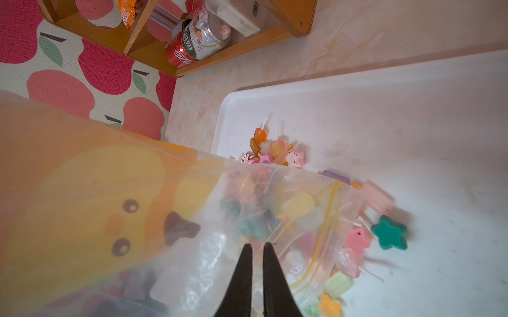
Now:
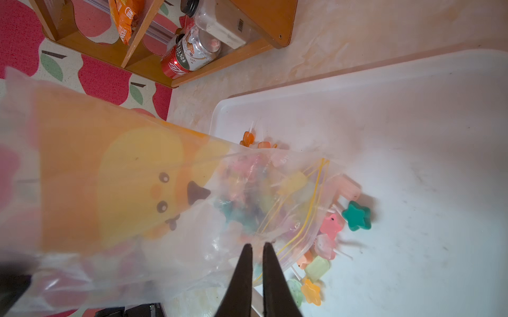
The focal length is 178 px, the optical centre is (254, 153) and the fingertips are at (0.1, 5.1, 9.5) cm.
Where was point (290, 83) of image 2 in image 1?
[309, 77]
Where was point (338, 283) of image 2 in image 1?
[362, 304]
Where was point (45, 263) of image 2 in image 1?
out of view
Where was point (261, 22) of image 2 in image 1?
[282, 6]
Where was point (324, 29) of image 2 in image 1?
[352, 16]
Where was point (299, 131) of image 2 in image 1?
[319, 130]
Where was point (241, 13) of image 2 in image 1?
out of view
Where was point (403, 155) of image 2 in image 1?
[451, 167]
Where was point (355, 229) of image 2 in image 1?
[388, 248]
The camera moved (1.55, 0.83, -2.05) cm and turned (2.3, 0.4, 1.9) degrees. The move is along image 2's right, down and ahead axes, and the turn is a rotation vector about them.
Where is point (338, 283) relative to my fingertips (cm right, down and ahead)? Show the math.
Match in image 1: (362, 304)
Lens distortion: small
Corrected for the turn = (362, 304) rotated by (-2.3, -0.4, -1.9) degrees = (369, 312)
Parallax in x = 369 − 338 = 31 px
Pixels from centre = 369 − 254 = 115 px
Depth = (focal length × move right − pixels from centre × move ahead) ÷ parallax = (178 × 1.55 − 115 × (-2.05)) ÷ 31 = (275.9 − (-235.75)) ÷ 31 = 511.65 ÷ 31 = 16.5 cm
Right of the camera ≈ 7.8 cm
Down from the camera ≈ 11.2 cm
Offset = (right, down, depth) − fingertips = (7.8, 11.2, 16.5) − (0.1, 5.1, 9.5) = (7.7, 6.1, 7.0) cm
Is that point where the fingertips would close? no
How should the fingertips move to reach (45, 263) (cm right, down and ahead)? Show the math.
Match in image 1: out of view, so can't triangulate
Depth by eye ≈ 6.0 cm
Right of the camera ≈ -7.0 cm
Down from the camera ≈ 3.5 cm
Offset = (right, down, depth) − fingertips = (-7.0, 3.5, 6.0) − (0.1, 5.1, 9.5) = (-7.1, -1.6, -3.5) cm
Is that point where the fingertips would close? no
